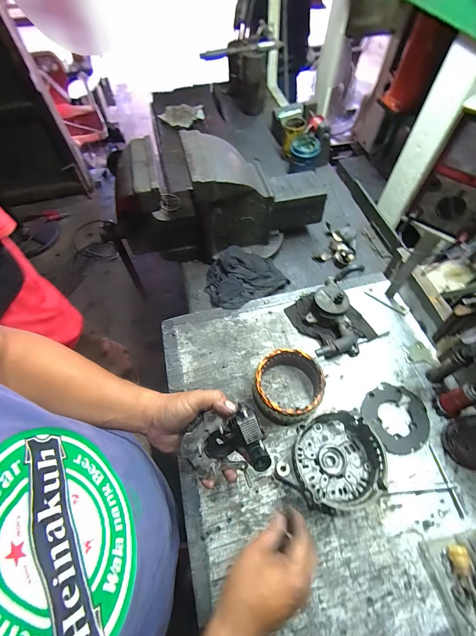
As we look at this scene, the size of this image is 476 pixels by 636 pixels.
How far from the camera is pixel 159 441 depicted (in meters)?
0.412

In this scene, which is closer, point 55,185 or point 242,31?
point 242,31

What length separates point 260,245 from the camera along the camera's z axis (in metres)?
0.805

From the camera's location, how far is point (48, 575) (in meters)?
0.220

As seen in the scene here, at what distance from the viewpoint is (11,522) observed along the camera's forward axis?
214 mm

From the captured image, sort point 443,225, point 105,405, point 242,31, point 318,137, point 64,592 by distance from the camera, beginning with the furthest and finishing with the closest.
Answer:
point 242,31, point 318,137, point 443,225, point 105,405, point 64,592

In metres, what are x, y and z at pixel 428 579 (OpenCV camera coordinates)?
(0.290, 0.397, 0.446)

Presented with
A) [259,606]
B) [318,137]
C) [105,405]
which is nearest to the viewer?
[259,606]

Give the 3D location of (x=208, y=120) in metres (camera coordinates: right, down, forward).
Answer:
(-0.127, -0.837, 1.244)

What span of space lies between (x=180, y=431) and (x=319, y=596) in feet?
1.087

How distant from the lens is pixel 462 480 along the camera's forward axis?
514mm

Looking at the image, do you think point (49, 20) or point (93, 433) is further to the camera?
point (49, 20)

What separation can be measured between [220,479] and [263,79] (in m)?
1.384

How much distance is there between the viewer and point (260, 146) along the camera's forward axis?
1173mm

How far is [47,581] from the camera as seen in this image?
8.54 inches

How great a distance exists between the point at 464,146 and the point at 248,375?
0.516m

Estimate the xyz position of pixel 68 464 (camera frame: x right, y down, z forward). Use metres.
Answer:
(-0.162, 0.140, 0.280)

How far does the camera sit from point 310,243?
0.882 m

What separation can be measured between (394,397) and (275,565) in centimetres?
39.1

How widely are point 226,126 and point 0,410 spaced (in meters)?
1.333

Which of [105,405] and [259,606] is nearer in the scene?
[259,606]

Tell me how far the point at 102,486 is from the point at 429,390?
606 millimetres

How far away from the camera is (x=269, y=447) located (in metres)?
0.551
